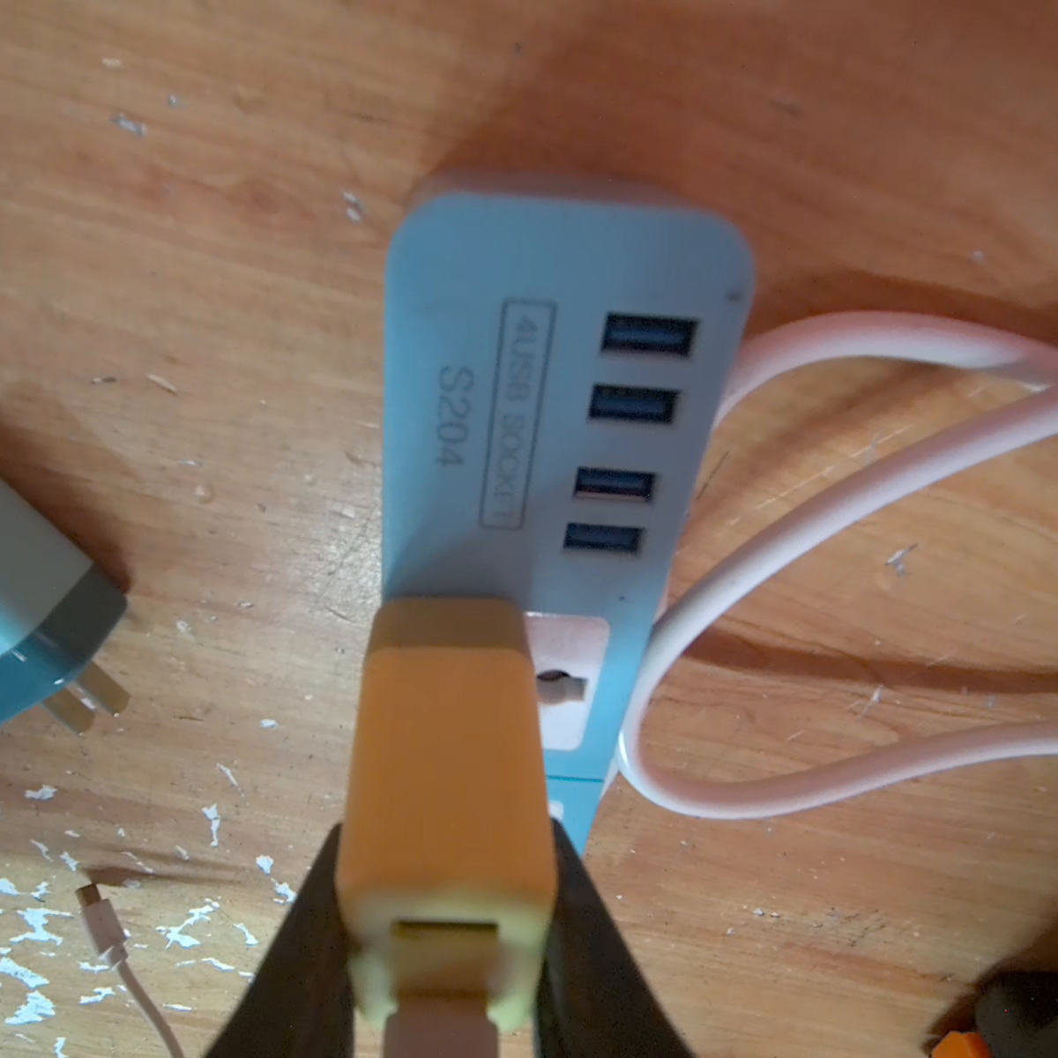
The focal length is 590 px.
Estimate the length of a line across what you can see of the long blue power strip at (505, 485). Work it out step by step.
True span ~ 4.9 cm
Opposite edges: (385, 449), (678, 537)
Span in the image = sqrt((678 - 385)**2 + (537 - 449)**2) = 306 px
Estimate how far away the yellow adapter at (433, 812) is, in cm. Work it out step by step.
True span ~ 2.6 cm
Opposite edges: (345, 809), (547, 816)
Span in the image = sqrt((547 - 345)**2 + (816 - 809)**2) = 202 px
Depth = focal length * true span / span in the image = 590 * 2.6 / 202 = 7.6 cm
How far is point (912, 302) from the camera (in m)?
0.107
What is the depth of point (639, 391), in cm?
8.8
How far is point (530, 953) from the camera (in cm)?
7.2
